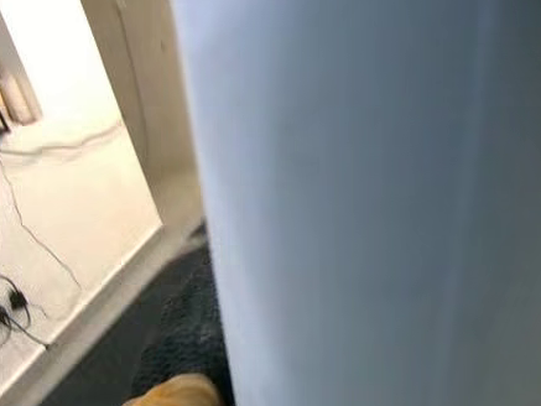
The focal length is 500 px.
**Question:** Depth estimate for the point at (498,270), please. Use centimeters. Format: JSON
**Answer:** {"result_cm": 4.7}

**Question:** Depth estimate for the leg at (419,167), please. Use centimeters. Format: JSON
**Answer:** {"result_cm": 4.4}

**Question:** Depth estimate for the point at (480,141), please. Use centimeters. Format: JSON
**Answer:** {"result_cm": 4.3}

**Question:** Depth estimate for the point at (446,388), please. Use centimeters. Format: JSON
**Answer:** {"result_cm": 5.2}

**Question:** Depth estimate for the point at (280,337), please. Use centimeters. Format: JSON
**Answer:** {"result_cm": 5.5}

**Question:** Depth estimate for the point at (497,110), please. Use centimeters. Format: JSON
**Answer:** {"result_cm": 4.2}

